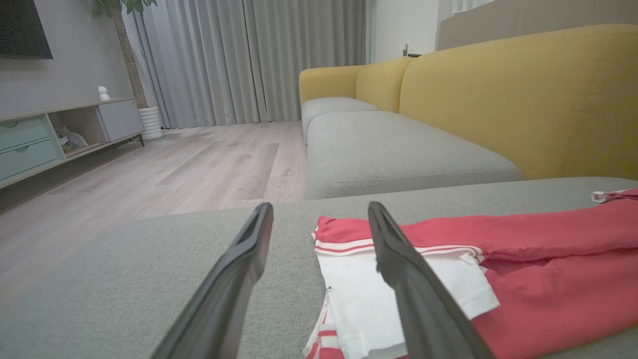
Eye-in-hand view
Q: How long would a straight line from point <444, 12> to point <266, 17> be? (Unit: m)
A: 2.35 metres
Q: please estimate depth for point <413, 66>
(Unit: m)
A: 1.37 metres
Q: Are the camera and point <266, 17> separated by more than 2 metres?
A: Yes
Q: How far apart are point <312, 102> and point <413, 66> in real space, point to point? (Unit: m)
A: 1.15 metres
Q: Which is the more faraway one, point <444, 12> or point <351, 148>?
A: Point <444, 12>
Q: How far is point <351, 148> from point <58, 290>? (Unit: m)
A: 0.67 metres
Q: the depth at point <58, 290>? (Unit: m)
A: 0.26 metres
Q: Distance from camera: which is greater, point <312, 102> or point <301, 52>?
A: Point <301, 52>
